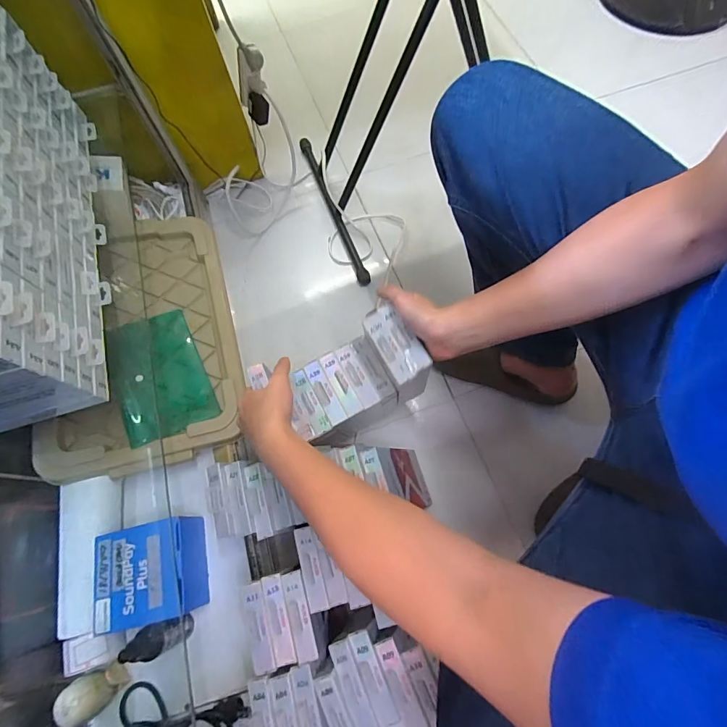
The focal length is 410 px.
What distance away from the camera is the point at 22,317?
392 mm

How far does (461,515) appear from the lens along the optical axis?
0.688 meters

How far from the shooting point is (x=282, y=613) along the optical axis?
511 mm

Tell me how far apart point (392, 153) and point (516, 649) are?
1.081m

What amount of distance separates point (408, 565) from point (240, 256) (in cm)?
83.8

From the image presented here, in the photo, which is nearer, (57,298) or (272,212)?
(57,298)

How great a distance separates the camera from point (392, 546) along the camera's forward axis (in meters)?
0.310

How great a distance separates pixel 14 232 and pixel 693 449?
0.632m

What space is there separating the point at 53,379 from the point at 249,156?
29.25 inches

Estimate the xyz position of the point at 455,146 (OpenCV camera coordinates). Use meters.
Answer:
(0.102, -0.240, 0.450)

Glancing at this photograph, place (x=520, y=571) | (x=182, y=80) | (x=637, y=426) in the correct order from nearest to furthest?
(x=520, y=571), (x=637, y=426), (x=182, y=80)

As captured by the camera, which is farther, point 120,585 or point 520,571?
point 120,585

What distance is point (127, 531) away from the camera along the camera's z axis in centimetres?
59.2

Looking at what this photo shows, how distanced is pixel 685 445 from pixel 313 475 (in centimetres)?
28.4

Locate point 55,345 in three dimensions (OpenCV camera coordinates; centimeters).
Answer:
(-33.0, -2.0, 43.4)

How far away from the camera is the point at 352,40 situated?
4.006ft

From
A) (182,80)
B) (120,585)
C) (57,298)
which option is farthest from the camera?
(182,80)

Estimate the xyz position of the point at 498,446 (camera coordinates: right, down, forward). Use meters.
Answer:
(0.250, 0.154, 0.752)

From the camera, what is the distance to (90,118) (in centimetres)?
76.7

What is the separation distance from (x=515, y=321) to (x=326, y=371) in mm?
276

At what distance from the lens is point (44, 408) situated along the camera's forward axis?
47.6 cm

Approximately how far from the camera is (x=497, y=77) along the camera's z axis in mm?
435

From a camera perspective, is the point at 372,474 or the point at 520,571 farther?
the point at 372,474
